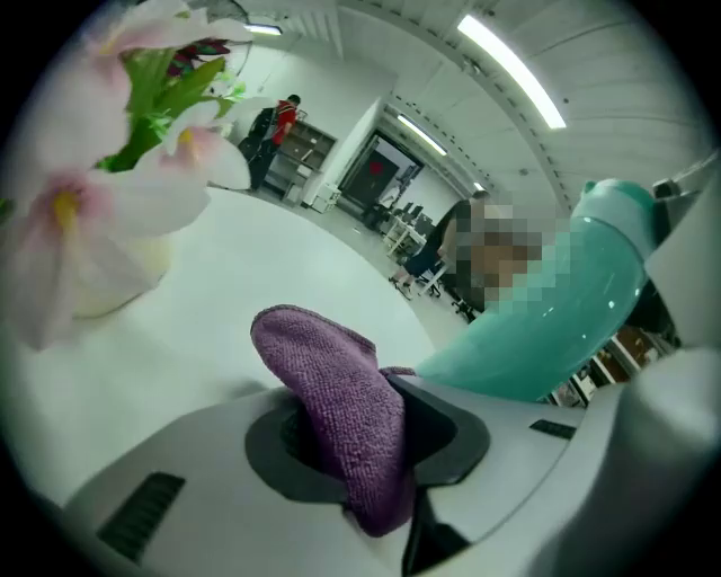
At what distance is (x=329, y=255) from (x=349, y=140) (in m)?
3.372

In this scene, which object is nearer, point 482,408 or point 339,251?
point 482,408

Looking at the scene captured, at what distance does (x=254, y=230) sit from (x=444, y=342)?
2395 mm

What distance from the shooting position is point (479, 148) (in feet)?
7.593

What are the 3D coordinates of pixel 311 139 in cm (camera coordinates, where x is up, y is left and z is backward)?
(248.5, 84.0, -218.1)

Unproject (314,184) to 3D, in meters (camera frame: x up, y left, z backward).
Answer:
(1.874, 0.841, -2.647)

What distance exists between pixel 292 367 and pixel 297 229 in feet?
0.877

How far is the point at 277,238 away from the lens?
22.3 centimetres

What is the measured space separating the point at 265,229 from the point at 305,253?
0.225 feet

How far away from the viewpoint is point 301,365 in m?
0.065

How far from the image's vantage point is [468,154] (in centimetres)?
279.3

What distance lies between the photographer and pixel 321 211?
312.5cm

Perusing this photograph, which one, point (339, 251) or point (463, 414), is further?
point (339, 251)

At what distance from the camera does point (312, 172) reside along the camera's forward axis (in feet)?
7.620

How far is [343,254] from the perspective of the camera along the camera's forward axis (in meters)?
0.317

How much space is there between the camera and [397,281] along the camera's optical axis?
2.292 metres
